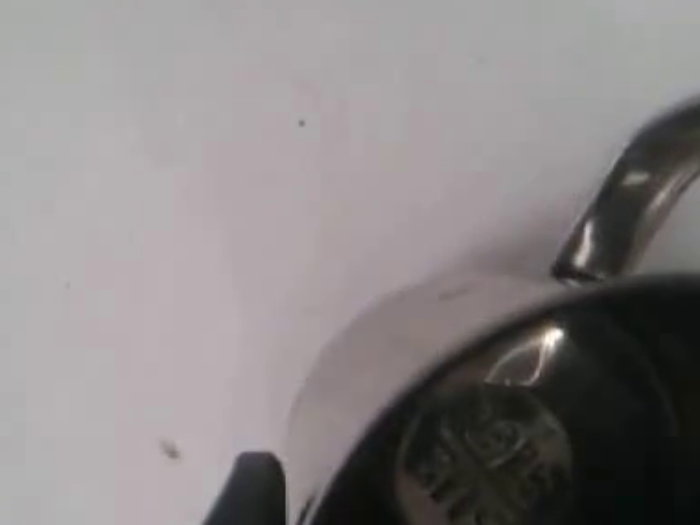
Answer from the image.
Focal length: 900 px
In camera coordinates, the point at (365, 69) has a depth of 19.0 centimetres.
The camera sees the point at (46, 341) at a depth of 16.9 centimetres.
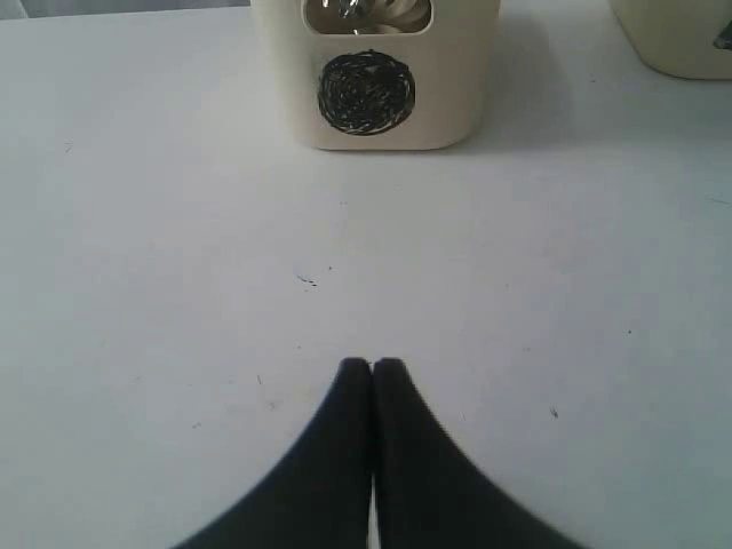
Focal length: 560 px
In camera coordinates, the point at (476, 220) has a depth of 36.5 centimetres.
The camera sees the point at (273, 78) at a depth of 40.1 centimetres.
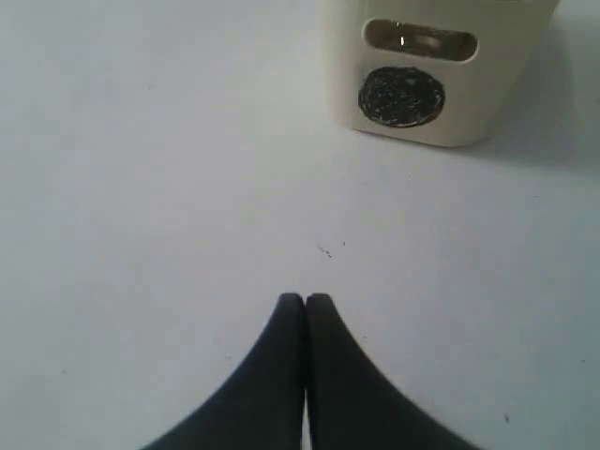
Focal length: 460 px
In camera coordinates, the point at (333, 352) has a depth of 8.7 centimetres.
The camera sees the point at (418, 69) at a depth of 34.2 centimetres.
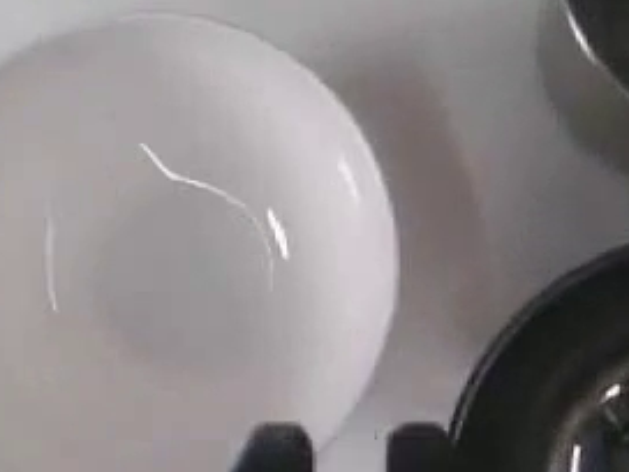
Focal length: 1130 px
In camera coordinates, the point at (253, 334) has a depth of 29.9 centimetres.
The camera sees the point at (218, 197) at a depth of 30.5 centimetres.
